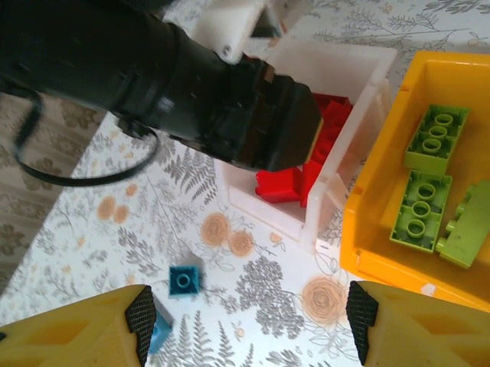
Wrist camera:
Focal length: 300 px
Suppose the blue lego seen at x=184, y=277 and the lime green brick seen at x=429, y=152 swapped positions. From the camera's view, which side of the blue lego seen at x=184, y=277 would the lime green brick seen at x=429, y=152 sit on, left or right?
left
If you rotated the image a half turn, which side of the blue lego seen at x=184, y=277 would the lime green brick seen at x=429, y=152 be on, left or right?
left
In a NumPy image array indexed as img[row, col] with row 0 at the top, is the row index of the lime green brick seen at x=429, y=152 larger than that of the blue lego seen at x=184, y=277?
no
